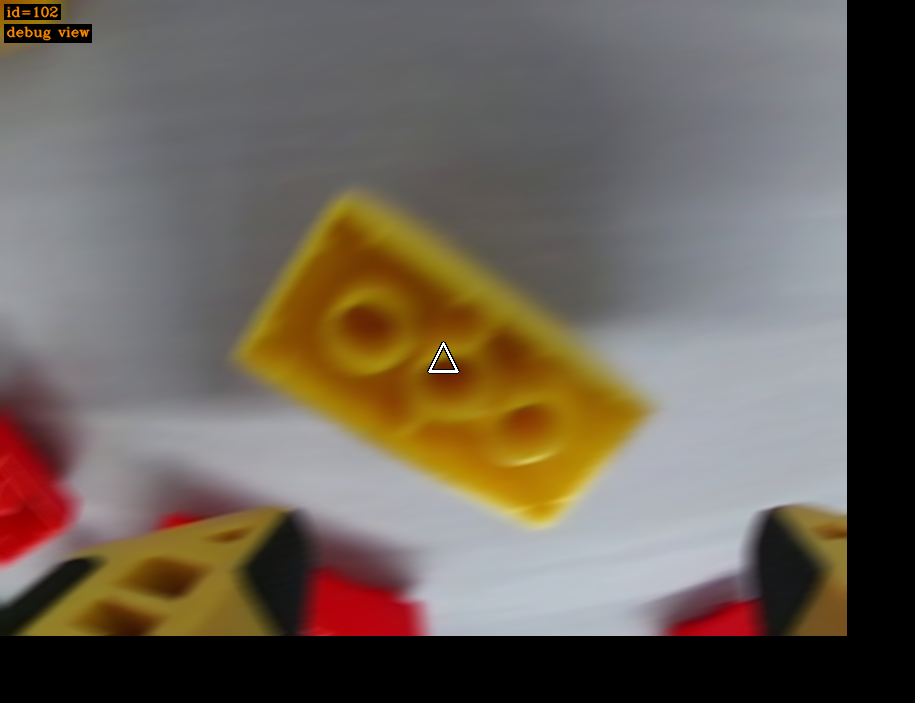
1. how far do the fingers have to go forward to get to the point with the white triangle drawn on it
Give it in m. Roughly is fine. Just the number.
0.02
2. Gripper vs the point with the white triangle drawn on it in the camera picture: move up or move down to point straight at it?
up
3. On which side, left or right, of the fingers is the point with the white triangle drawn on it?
left
